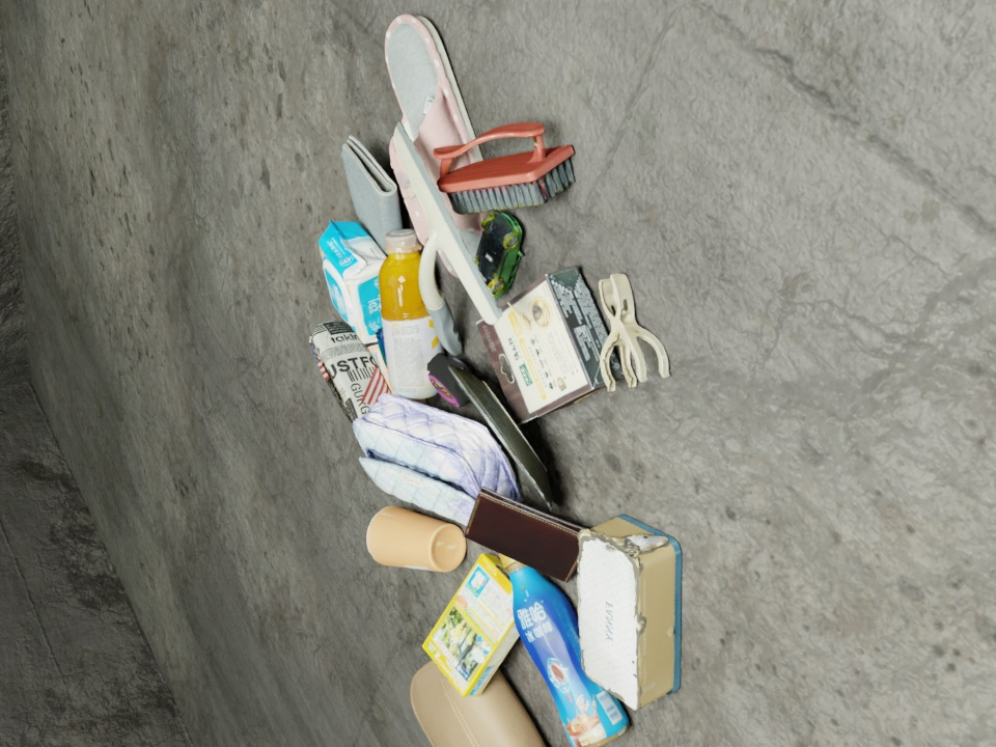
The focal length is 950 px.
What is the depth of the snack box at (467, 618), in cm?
109.4
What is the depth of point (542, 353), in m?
0.875
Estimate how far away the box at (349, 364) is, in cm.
117.5
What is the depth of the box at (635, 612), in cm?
90.1
